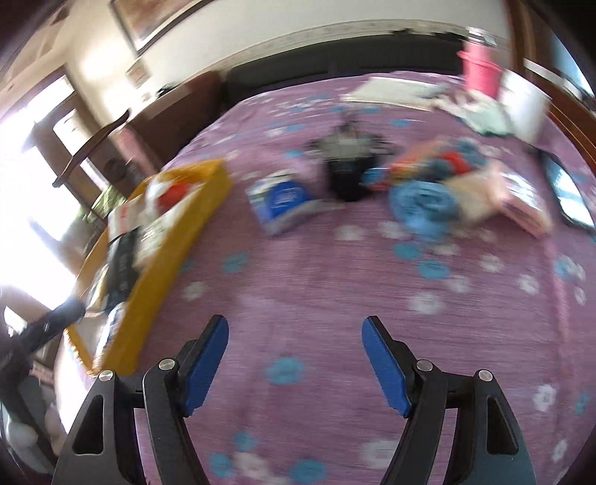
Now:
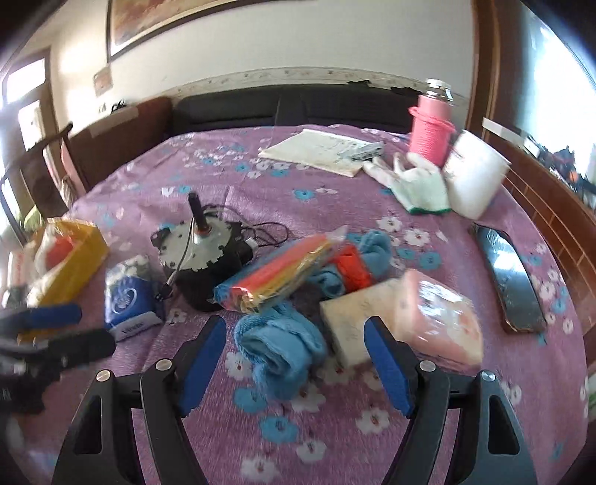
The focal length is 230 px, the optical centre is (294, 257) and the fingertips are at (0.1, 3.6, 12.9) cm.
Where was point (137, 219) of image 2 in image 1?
[255, 155]
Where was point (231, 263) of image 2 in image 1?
[371, 159]
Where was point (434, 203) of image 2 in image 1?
[498, 128]
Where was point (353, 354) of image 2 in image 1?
[472, 210]
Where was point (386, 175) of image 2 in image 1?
[457, 108]
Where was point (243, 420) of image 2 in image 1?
[404, 266]
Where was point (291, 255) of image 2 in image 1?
[418, 150]
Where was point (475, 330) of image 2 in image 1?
[545, 209]
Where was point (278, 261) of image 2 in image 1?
[410, 152]
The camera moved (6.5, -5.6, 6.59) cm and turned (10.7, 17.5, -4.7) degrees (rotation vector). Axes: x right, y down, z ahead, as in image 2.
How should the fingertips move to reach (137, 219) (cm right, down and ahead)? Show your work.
Match in image 1: (255, 155)
Lens distortion: too large to triangulate
Depth ≈ 26.0 cm
Right of the camera ≈ -21.7 cm
Down from the camera ≈ -5.3 cm
From the fingertips = (right, down, depth) - fingertips = (-21.7, -5.3, 26.0) - (0.1, 3.6, 12.9) = (-21.8, -8.9, 13.1) cm
Is that point where the fingertips would close? no
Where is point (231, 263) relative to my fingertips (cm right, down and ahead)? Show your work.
Match in image 1: (371, 159)
Lens distortion: too large to triangulate
Depth ≈ 15.8 cm
Right of the camera = (x - centre x) × depth / focal length = (231 - 294) × 15.8 / 230 = -4.3 cm
Down from the camera = (y - centre y) × depth / focal length = (263 - 257) × 15.8 / 230 = 0.4 cm
From the fingertips = (right, down, depth) - fingertips = (-4.3, 0.4, 15.8) - (0.1, 3.6, 12.9) = (-4.4, -3.2, 2.9) cm
Is that point where the fingertips would close? no
